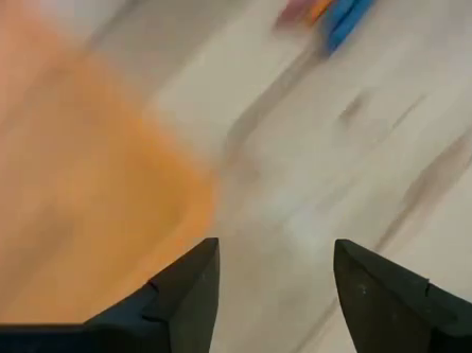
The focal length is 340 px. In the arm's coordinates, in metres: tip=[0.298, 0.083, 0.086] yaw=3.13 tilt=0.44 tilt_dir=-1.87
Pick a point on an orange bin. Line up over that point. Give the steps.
Orange bin: pixel (64, 196)
Where the gripper would land: (243, 238)
Gap right in the image ≈ -0.100 m
Gap up in the image ≈ 0.023 m
Image right, in the arm's axes = (cos(yaw), sin(yaw)) = (cos(3.13), sin(3.13)) = (-1.000, 0.012)
Image up, in the arm's axes = (-sin(yaw), cos(yaw)) = (-0.012, -1.000)
Move = gap right * image right + gap up * image up = -0.100 * (-1.000, 0.012) + 0.023 * (-0.012, -1.000) = (0.100, -0.024) m
Goal = tip + move = (0.298, 0.083) + (0.100, -0.024) = (0.398, 0.059) m
Distance to move = sqrt(0.100^2 + (-0.024)^2) = 0.103 m
Lined up already (within 0.02 m)? 0.103 >= 0.02, so no
